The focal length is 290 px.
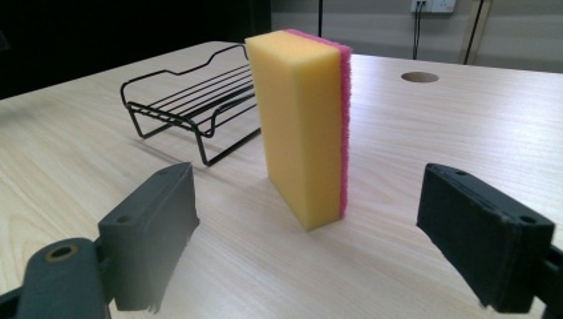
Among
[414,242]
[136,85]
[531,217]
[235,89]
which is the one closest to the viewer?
[531,217]

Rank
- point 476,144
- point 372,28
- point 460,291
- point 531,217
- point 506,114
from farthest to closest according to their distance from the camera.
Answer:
1. point 372,28
2. point 506,114
3. point 476,144
4. point 460,291
5. point 531,217

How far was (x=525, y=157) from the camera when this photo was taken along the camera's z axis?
9.14 inches

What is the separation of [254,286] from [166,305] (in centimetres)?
4.7

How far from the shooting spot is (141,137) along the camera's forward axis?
1.007 ft

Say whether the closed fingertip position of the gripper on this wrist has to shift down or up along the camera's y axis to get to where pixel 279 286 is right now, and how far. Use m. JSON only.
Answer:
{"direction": "down", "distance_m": 0.062}

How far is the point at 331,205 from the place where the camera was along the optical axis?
179 millimetres

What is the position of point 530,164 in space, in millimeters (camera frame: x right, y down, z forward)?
(195, 4, 224)

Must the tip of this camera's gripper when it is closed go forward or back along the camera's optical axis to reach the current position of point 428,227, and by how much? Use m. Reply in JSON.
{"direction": "back", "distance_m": 0.019}

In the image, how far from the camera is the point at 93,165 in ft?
0.893

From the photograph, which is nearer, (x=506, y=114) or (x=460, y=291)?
(x=460, y=291)

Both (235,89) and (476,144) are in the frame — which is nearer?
(476,144)

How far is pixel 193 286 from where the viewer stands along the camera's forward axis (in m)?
0.159

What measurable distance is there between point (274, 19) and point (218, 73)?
121.8 centimetres

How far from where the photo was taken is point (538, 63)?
41.83 inches

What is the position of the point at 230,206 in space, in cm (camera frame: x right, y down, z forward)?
(-3.7, 3.5, 21.0)

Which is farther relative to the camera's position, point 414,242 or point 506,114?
point 506,114

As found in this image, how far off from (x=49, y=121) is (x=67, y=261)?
417 mm

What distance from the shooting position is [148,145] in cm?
29.7

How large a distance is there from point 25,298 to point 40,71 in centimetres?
94.1

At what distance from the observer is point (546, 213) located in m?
0.183

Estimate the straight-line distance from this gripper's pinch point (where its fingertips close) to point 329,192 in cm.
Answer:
6.5

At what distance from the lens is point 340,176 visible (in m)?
0.169

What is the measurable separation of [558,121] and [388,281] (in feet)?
0.861

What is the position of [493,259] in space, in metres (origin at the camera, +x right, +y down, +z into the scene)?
(0.051, 0.024, 0.068)

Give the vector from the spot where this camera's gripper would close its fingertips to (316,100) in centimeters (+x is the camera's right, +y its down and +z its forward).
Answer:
(0.8, -3.4, 2.5)

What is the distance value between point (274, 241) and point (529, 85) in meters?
0.380
